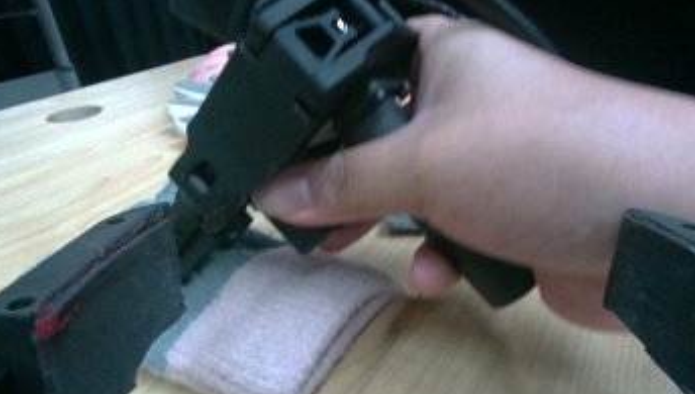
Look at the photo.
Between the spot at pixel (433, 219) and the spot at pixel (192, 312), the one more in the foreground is the spot at pixel (433, 219).
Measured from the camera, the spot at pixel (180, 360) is 15.1 cm away.
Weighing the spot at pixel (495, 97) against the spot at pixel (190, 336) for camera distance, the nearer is the spot at pixel (495, 97).
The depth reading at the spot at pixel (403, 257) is 21.8 cm.
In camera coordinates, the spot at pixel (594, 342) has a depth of 16.8 cm.
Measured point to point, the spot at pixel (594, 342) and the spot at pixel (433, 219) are 10.0 cm apart.
